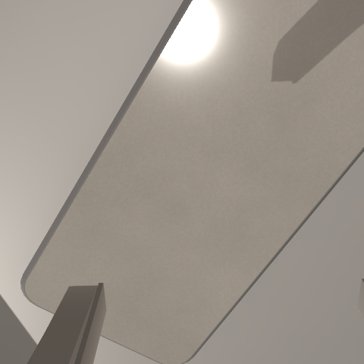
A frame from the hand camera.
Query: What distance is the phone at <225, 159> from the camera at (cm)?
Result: about 13.0 cm
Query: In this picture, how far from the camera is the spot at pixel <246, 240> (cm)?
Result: about 14.1 cm
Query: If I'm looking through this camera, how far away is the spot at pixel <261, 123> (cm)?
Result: about 12.6 cm
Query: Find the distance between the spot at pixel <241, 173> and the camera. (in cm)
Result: about 13.2 cm
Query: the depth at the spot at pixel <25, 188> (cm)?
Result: about 14.2 cm
